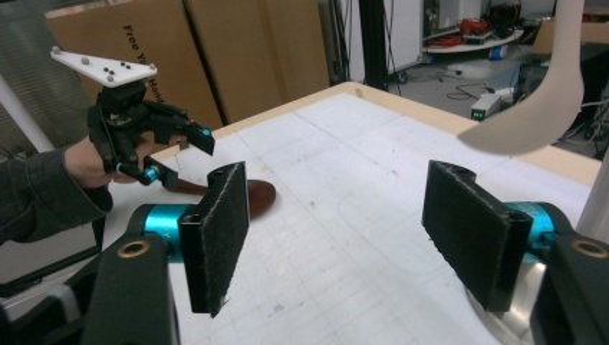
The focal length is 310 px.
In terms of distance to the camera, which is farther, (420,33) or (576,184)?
(420,33)

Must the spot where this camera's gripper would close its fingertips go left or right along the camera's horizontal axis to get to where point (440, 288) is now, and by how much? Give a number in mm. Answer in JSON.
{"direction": "right", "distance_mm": 107}

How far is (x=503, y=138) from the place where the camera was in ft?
0.723

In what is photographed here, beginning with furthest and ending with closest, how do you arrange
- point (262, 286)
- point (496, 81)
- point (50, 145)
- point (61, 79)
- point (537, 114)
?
1. point (61, 79)
2. point (496, 81)
3. point (50, 145)
4. point (262, 286)
5. point (537, 114)

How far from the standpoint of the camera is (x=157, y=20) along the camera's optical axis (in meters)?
1.655

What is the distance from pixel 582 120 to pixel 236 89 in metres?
1.758

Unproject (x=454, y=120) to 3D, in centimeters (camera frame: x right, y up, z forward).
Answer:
(25.4, 8.8, 52.8)

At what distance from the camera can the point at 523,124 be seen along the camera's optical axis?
20.9 cm

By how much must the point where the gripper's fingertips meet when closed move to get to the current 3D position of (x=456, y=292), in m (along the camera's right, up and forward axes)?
(0.118, -0.095, 0.149)

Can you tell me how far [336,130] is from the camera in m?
0.553

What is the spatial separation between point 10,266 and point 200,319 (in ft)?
5.771

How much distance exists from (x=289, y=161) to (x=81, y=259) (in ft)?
4.610

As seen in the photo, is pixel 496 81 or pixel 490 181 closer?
pixel 490 181

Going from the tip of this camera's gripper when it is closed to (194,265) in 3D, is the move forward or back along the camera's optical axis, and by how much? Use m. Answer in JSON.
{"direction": "back", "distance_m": 0.044}

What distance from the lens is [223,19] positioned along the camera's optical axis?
172.5 cm

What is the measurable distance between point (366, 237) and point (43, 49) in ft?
9.582

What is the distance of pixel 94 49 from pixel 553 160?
6.304 feet

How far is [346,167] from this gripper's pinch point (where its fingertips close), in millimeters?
341

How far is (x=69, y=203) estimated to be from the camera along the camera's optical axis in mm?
394

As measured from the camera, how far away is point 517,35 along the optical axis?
2.571 m

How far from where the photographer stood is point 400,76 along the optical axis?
2516mm

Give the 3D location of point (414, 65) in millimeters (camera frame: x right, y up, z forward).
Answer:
(944, 917, 2688)

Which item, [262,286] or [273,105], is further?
[273,105]

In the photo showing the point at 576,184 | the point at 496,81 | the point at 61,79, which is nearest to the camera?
the point at 576,184

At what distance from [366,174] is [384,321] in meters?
0.211

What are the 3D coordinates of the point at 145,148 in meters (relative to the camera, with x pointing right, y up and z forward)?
(-0.203, 0.029, 0.397)

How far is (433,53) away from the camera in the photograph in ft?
8.895
